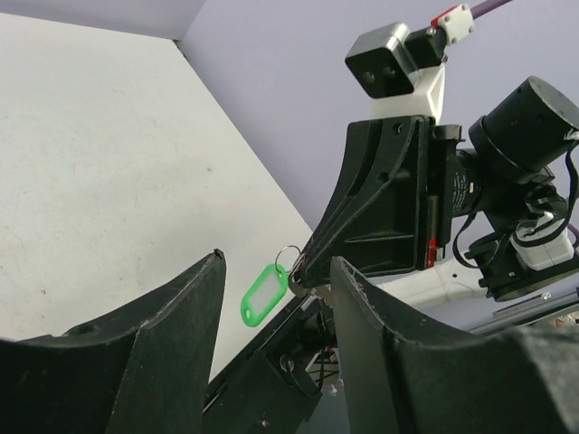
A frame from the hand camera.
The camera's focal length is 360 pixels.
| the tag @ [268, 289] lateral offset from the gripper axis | left 0.7 centimeters |
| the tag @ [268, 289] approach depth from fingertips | 2.0 centimeters |
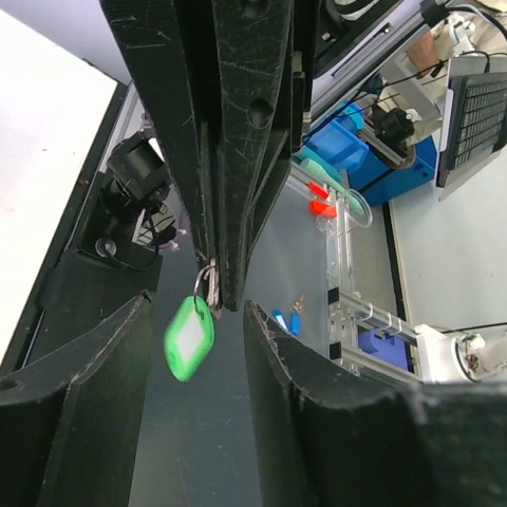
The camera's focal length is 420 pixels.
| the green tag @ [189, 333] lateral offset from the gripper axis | left 0.3 centimeters |
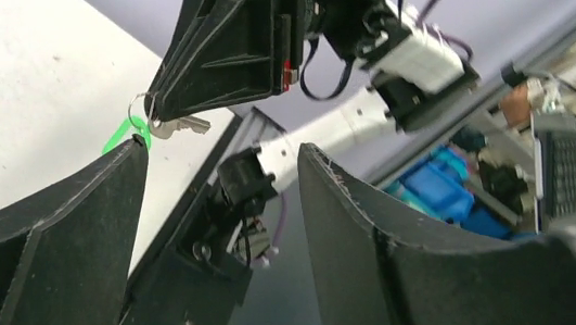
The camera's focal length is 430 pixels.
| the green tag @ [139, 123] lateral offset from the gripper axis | left 4.3 centimeters |
